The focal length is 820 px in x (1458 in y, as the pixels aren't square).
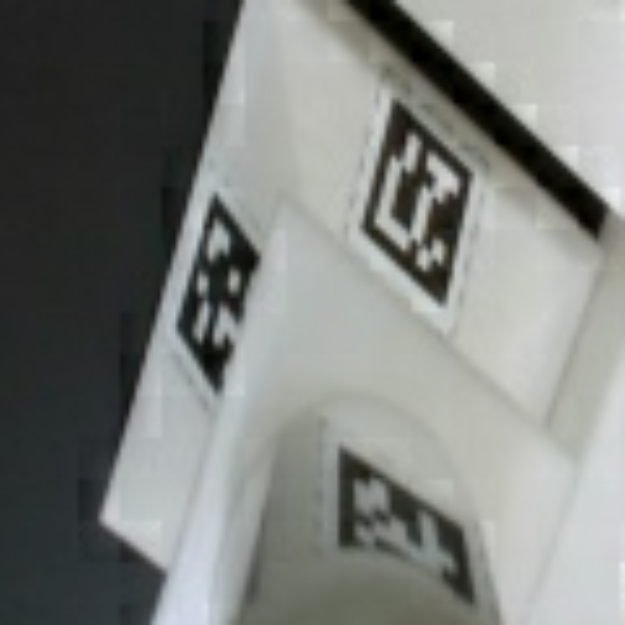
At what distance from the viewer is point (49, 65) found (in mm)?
187

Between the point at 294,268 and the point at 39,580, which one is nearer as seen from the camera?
the point at 294,268

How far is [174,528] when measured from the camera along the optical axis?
19.5cm

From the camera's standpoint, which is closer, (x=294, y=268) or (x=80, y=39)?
(x=294, y=268)

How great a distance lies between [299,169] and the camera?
0.563 ft

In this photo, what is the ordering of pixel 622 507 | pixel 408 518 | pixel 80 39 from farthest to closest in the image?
pixel 80 39, pixel 622 507, pixel 408 518

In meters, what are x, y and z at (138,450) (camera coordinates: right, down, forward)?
(-0.040, 0.018, 0.193)

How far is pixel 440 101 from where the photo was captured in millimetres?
175

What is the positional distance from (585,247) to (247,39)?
78mm

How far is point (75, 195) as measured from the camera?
0.192 m

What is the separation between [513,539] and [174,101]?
0.096m

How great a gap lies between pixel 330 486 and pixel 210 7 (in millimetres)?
91

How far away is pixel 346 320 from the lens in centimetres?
12.9

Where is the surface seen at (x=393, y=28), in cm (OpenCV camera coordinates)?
(1.8, -3.5, 17.8)

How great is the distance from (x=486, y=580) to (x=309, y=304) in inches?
1.42

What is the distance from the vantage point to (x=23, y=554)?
20.7 centimetres

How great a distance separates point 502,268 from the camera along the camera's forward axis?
0.175m

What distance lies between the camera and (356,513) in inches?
4.33

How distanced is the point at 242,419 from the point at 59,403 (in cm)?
8.4

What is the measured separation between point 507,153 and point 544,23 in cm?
3.2

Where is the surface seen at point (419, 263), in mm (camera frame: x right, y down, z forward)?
(22, -6, 169)

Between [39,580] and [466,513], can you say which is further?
[39,580]

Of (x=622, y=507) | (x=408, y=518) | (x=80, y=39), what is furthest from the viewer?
(x=80, y=39)
